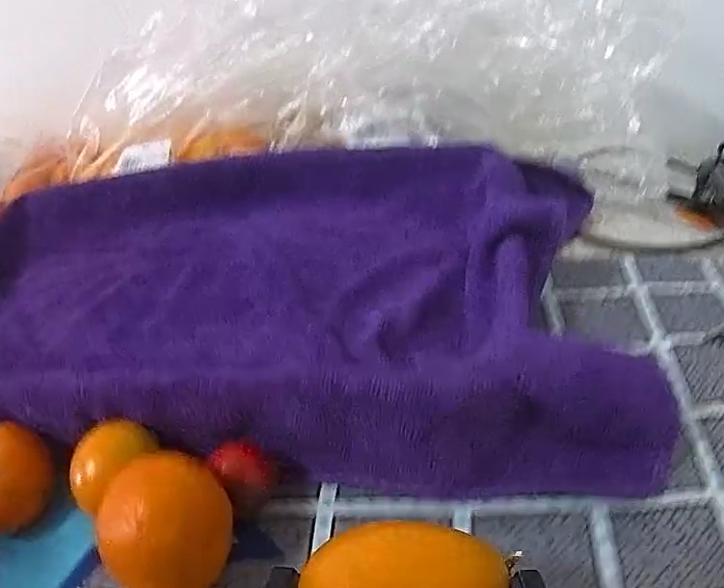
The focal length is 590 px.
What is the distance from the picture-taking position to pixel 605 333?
234 millimetres

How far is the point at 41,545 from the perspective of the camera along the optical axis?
0.18m

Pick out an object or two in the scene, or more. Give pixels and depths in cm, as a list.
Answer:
- red fruit [245, 468]: 17.3 cm
- oranges [165, 521]: 14.2 cm
- purple towel [250, 319]: 26.2 cm

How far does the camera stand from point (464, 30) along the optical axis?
380 mm

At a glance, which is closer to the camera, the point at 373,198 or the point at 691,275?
the point at 691,275

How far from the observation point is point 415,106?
14.94 inches

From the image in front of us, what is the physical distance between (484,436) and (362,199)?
203mm

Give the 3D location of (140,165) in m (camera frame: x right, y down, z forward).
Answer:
(-0.162, -0.101, 0.413)

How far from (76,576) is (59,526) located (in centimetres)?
2.6

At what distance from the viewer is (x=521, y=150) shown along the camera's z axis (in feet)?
1.28

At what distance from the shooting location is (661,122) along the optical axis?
1.484 feet

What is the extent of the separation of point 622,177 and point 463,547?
1.045 ft

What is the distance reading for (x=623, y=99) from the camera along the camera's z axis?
37.5 centimetres

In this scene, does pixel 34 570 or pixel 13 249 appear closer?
pixel 34 570

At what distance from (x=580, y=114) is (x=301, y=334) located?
272 mm

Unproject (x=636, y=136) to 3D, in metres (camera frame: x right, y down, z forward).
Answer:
(0.186, -0.119, 0.376)

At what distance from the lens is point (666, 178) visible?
1.164 ft
